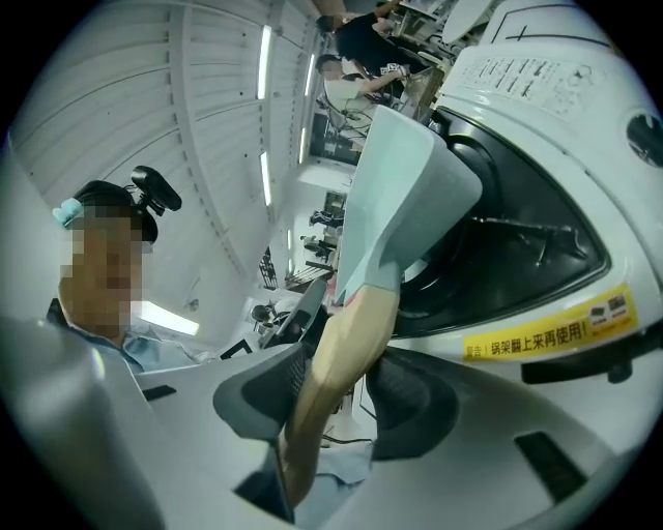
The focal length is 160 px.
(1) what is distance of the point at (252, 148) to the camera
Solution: Along the camera's viewing axis, the point at (252, 148) is 2.72 m out.
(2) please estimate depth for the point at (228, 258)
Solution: The camera's distance to the point at (228, 258) comes out to 3.17 m.
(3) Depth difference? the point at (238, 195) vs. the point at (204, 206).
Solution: Along the depth axis, the point at (238, 195) lies beyond the point at (204, 206) by 0.91 m.
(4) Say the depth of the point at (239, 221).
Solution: The camera's distance to the point at (239, 221) comes out to 3.26 m.
